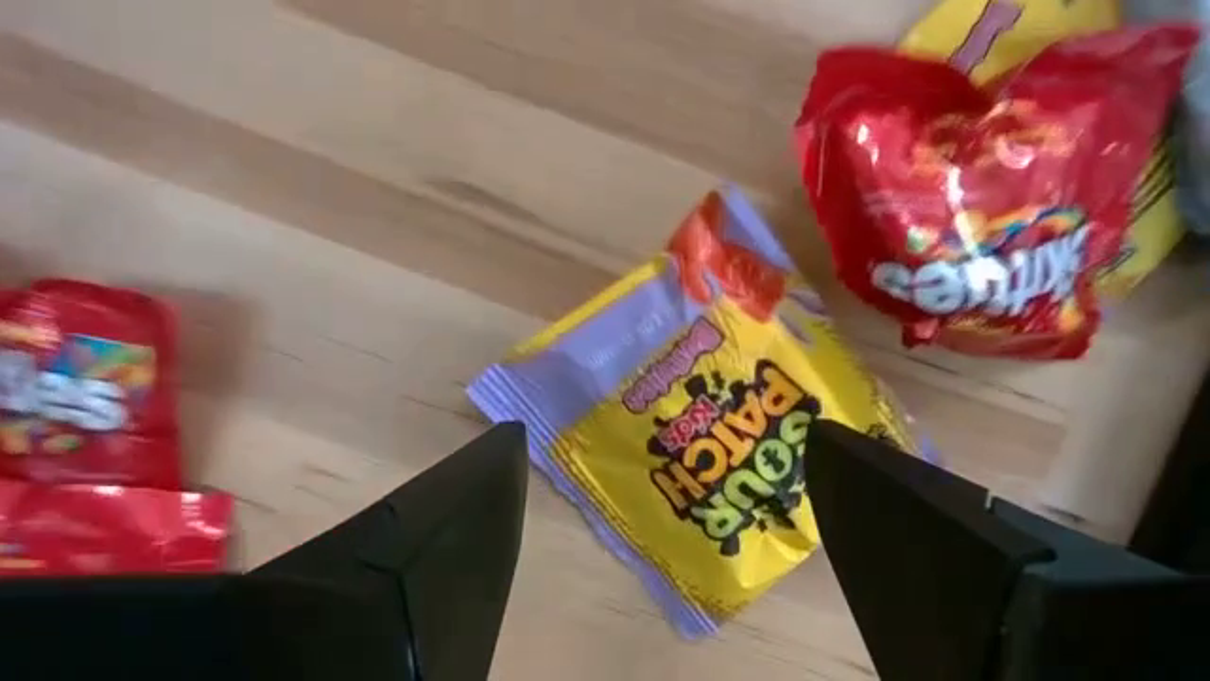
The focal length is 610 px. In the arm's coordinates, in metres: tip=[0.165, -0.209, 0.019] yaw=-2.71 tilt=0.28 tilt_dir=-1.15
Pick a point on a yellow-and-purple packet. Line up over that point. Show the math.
Yellow-and-purple packet: at (670, 390)
Where the gripper would land: (665, 416)
Offset right in the image ≈ 0.000 m
Offset up in the image ≈ 0.005 m
Image right, in the arm's axes = (cos(yaw), sin(yaw)) = (cos(-2.71), sin(-2.71)) = (-0.908, -0.418)
Image up, in the arm's axes = (-sin(yaw), cos(yaw)) = (0.418, -0.908)
Move = offset right × image right + offset up × image up = 0.000 × (-0.908, -0.418) + 0.005 × (0.418, -0.908) = (0.002, -0.005) m
Target = tip + move = (0.165, -0.209) + (0.002, -0.005) = (0.167, -0.214) m
Distance to move = √(0.002² + (-0.005)²) = 0.005 m
Lined up before the move (within 0.02 m)? 0.005 < 0.02, so yes
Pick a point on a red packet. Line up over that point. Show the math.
Red packet: at (972, 180)
Where the gripper would land: (665, 416)
Offset right in the image ≈ 0.059 m
Offset up in the image ≈ 0.050 m
Image right, in the arm's axes = (cos(yaw), sin(yaw)) = (cos(-2.71), sin(-2.71)) = (-0.908, -0.418)
Image up, in the arm's axes = (-sin(yaw), cos(yaw)) = (0.418, -0.908)
Move = offset right × image right + offset up × image up = 0.059 × (-0.908, -0.418) + 0.050 × (0.418, -0.908) = (-0.033, -0.070) m
Target = tip + move = (0.165, -0.209) + (-0.033, -0.070) = (0.132, -0.279) m
Distance to move = √((-0.033)² + (-0.070)²) = 0.077 m
Lined up before the move (within 0.02 m)? 0.077 ≥ 0.02, so no
